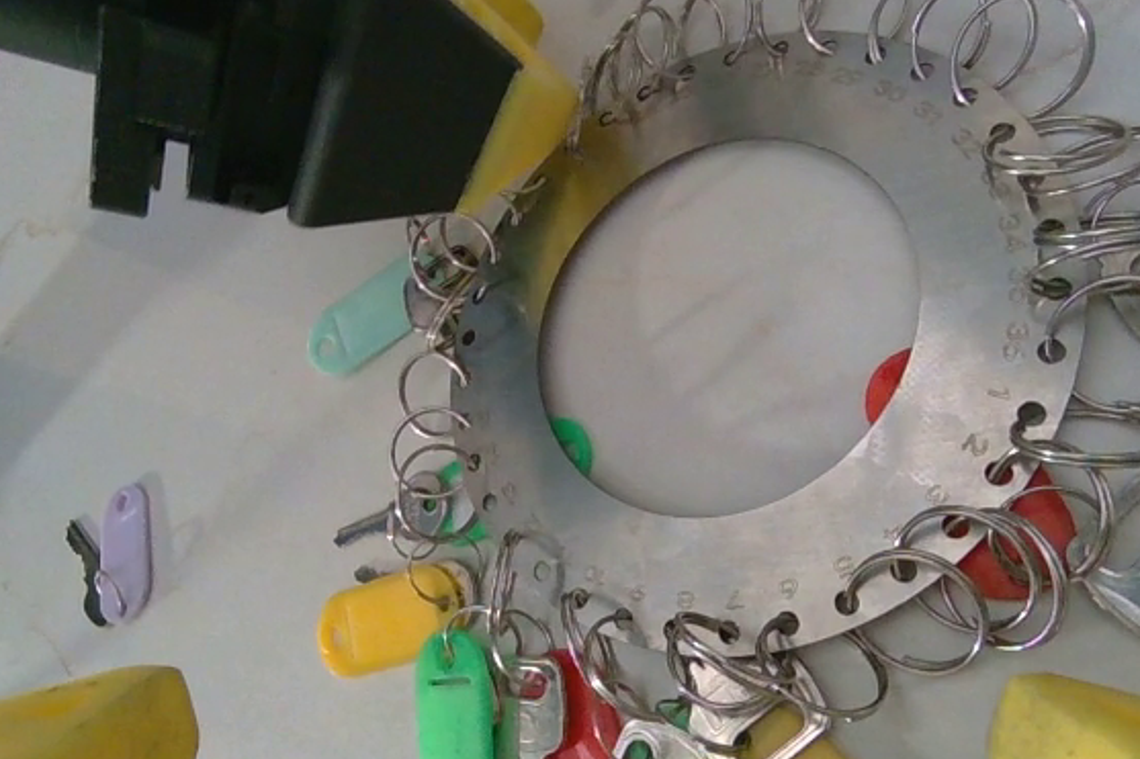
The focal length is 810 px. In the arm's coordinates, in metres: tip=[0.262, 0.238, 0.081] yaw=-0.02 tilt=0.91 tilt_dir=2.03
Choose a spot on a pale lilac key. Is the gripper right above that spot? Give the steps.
Pale lilac key: pixel (119, 551)
Going straight down, the gripper lands at: (769, 698)
Gap right in the image ≈ -0.223 m
Gap up in the image ≈ 0.043 m
Image right, in the arm's axes = (cos(yaw), sin(yaw)) = (cos(-0.02), sin(-0.02)) = (1.000, -0.020)
Image up, in the arm's axes = (-sin(yaw), cos(yaw)) = (0.020, 1.000)
Move = gap right × image right + gap up × image up = -0.223 × (1.000, -0.020) + 0.043 × (0.020, 1.000) = (-0.222, 0.047) m
Target = tip + move = (0.262, 0.238) + (-0.222, 0.047) = (0.040, 0.285) m
Distance to move = √((-0.222)² + 0.047²) = 0.227 m
Lined up (within 0.02 m)? 0.227 ≥ 0.02, so no
